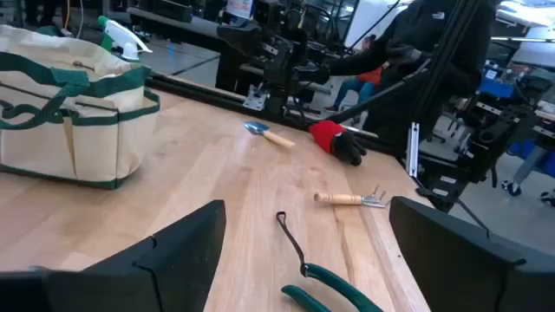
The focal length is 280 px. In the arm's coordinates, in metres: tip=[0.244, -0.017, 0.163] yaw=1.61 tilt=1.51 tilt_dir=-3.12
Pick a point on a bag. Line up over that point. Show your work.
Bag: pixel (80, 108)
Where the gripper would land: below the picture
Gap right in the picture: about -0.192 m
Gap up in the picture: about 0.169 m
Picture right, in the arm's axes = (cos(yaw), sin(yaw)) = (cos(1.61), sin(1.61)) = (-0.039, 0.999)
Picture up, in the arm's axes = (-sin(yaw), cos(yaw)) = (-0.999, -0.039)
Move = gap right * picture right + gap up * picture up = -0.192 * (-0.039, 0.999) + 0.169 * (-0.999, -0.039) = (-0.161, -0.198) m
Goal = tip + move = (0.244, -0.017) + (-0.161, -0.198) = (0.083, -0.215) m
Length of the move = sqrt((-0.161)^2 + (-0.198)^2) = 0.255 m
Lined up already (within 0.02 m)? 0.255 >= 0.02, so no
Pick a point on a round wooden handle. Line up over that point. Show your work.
Round wooden handle: pixel (334, 198)
Where the gripper would land: below the picture
Gap right in the picture: about 0.125 m
Gap up in the picture: about 0.298 m
Picture right, in the arm's axes = (cos(yaw), sin(yaw)) = (cos(1.61), sin(1.61)) = (-0.039, 0.999)
Picture up, in the arm's axes = (-sin(yaw), cos(yaw)) = (-0.999, -0.039)
Move = gap right * picture right + gap up * picture up = 0.125 * (-0.039, 0.999) + 0.298 * (-0.999, -0.039) = (-0.303, 0.113) m
Goal = tip + move = (0.244, -0.017) + (-0.303, 0.113) = (-0.059, 0.096) m
Length of the move = sqrt((-0.303)^2 + 0.113^2) = 0.323 m
Lined up already (within 0.02 m)? 0.323 >= 0.02, so no
